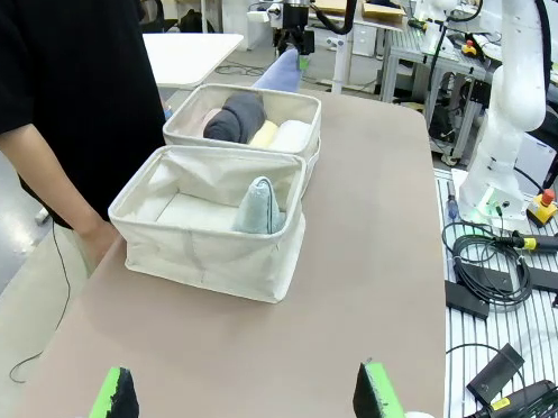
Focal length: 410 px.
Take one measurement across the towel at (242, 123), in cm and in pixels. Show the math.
Physical size ≈ 8.0 cm
Edges: (223, 108), (254, 134)
Size in the image = √((254 − 223)² + (134 − 108)²) = 40 px
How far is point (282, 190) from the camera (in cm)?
71.8
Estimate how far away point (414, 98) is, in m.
2.661
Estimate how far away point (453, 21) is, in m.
2.112
